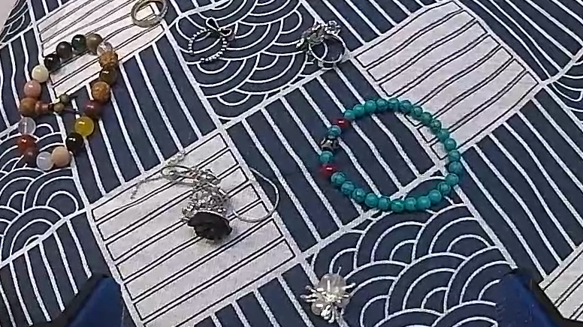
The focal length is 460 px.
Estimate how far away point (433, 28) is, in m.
0.240
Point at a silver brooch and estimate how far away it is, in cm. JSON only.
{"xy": [330, 293], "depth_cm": 17.8}
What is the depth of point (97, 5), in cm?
26.3
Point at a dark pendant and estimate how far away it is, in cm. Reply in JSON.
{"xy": [209, 226], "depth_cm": 19.1}
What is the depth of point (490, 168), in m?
0.205
